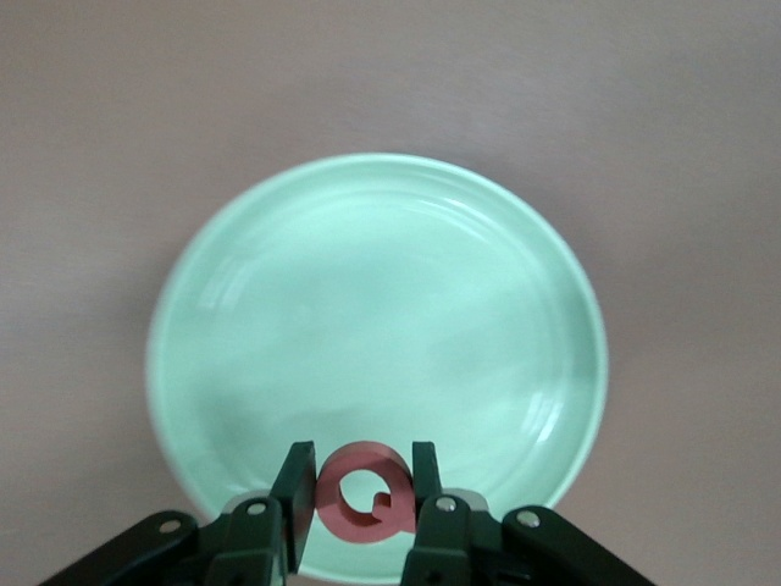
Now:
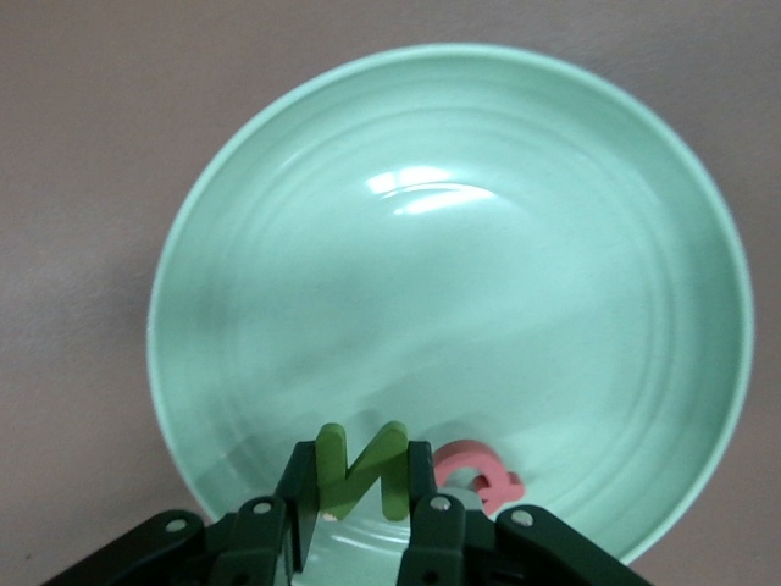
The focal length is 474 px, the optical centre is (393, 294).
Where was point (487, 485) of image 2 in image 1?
hidden
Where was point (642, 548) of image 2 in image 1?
hidden
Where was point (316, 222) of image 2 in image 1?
[285, 275]
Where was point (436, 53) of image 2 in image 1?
[371, 161]
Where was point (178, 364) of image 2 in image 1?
[177, 383]
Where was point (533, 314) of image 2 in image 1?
[453, 346]
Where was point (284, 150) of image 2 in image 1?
[260, 223]
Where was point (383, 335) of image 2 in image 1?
[337, 360]
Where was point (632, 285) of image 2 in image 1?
[527, 325]
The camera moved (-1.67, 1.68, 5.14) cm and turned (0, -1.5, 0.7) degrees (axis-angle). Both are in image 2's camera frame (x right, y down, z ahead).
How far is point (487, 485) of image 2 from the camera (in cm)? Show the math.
Same point in image 1: hidden, so can't triangulate
Depth: about 18.1 cm
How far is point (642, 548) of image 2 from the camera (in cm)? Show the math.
Same point in image 1: hidden, so can't triangulate
Depth: about 16.5 cm
